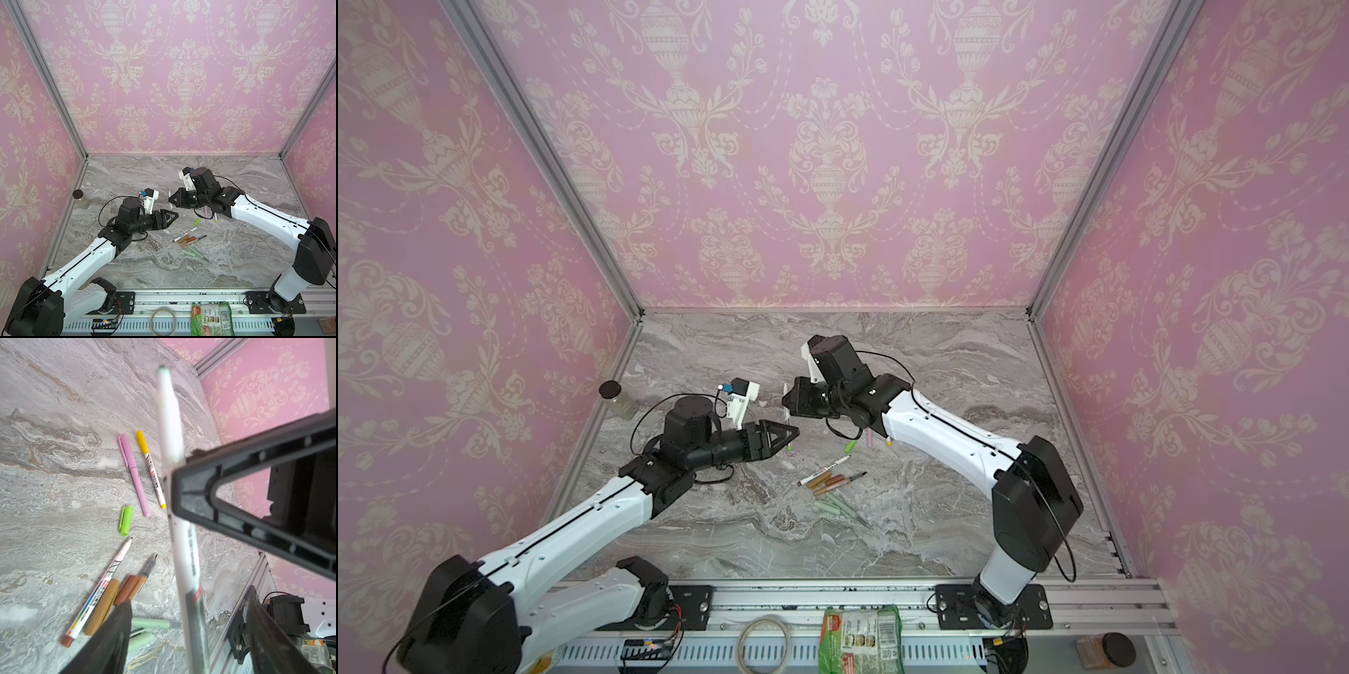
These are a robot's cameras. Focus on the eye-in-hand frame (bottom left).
L/R of the brown pen at x=131, y=583 w.r.t. gripper = left
side offset from the fingertips to the pink pen at x=134, y=474 = left 88mm
the yellow-capped pen at x=151, y=469 lateral side relative to the gripper = left
remaining gripper advance to the tan cap at x=103, y=607 = 85mm
